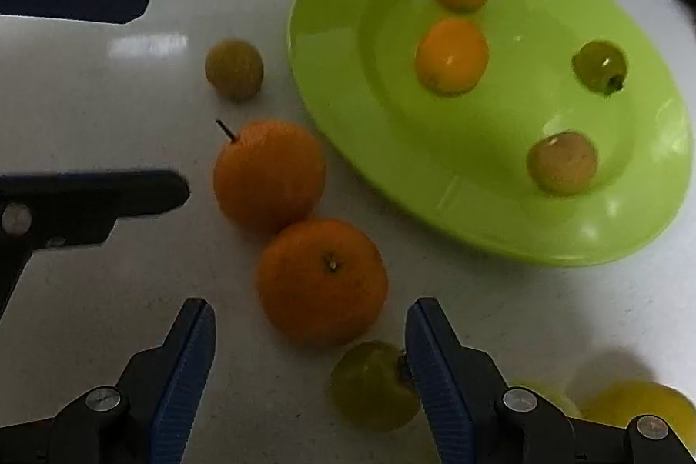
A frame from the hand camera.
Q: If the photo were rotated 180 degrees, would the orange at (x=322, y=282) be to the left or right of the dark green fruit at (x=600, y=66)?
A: Right.
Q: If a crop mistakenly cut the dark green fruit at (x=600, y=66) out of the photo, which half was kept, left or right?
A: Left.
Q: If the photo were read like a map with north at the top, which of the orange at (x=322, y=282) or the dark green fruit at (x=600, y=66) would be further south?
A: The orange.
